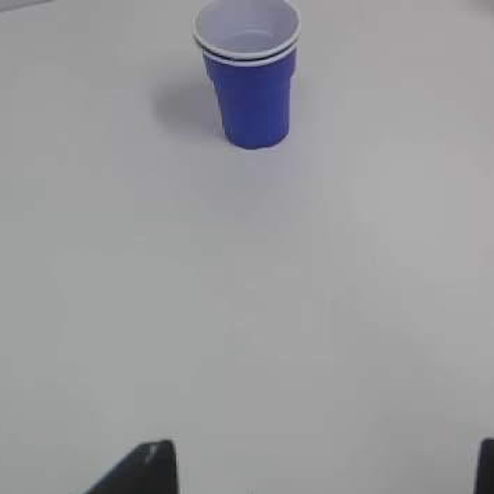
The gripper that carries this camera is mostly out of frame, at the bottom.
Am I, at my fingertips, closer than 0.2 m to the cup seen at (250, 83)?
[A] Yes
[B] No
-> B
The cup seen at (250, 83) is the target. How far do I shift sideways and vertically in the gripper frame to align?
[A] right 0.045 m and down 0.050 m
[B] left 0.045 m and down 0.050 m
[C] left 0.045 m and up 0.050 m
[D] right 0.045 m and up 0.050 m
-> C
